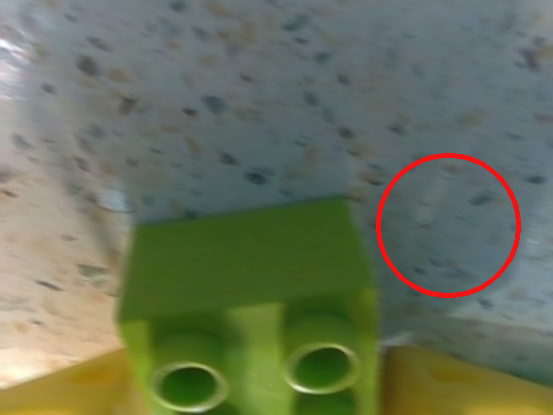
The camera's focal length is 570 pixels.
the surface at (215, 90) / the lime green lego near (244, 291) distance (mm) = 26
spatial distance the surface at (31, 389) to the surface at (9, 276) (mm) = 19
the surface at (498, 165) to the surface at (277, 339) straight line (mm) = 41
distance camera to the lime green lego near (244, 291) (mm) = 69
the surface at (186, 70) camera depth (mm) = 70
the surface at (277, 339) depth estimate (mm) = 71
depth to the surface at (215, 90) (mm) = 72
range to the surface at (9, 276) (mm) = 86
